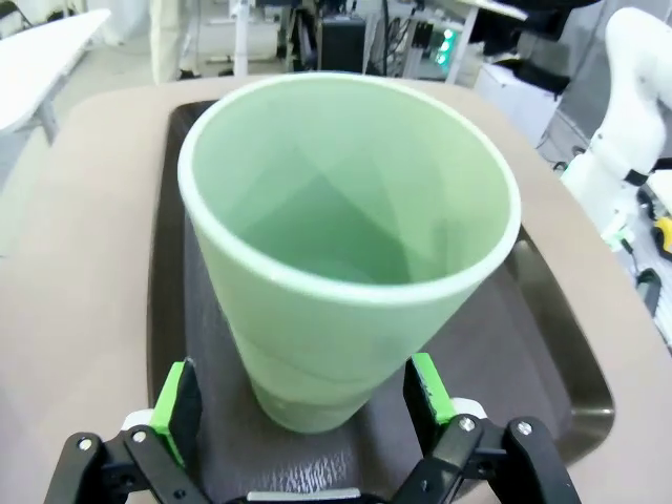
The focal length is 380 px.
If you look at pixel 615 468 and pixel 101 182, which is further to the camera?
pixel 101 182

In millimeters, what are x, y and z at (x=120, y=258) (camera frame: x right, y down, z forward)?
(-155, -1, 256)

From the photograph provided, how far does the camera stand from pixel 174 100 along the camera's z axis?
40.2cm

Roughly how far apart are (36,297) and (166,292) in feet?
0.374

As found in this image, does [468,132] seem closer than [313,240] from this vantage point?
Yes

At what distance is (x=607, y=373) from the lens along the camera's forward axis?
24.8 centimetres

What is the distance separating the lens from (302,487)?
0.584 feet

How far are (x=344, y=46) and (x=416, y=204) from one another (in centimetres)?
14.3

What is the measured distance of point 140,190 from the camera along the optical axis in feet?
0.991

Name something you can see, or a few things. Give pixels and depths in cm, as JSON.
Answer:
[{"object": "pale green cup", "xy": [347, 240], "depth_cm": 17.0}]

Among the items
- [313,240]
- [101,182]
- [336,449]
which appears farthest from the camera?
[101,182]

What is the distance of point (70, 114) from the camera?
14.65 inches

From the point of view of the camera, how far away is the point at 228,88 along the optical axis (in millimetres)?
430

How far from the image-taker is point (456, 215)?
0.121 metres

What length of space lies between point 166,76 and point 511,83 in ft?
6.116

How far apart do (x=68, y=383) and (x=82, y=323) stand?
0.044 meters

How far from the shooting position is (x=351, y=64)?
22.9 centimetres

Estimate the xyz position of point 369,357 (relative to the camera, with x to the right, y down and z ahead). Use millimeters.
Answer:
(10, 24, 92)
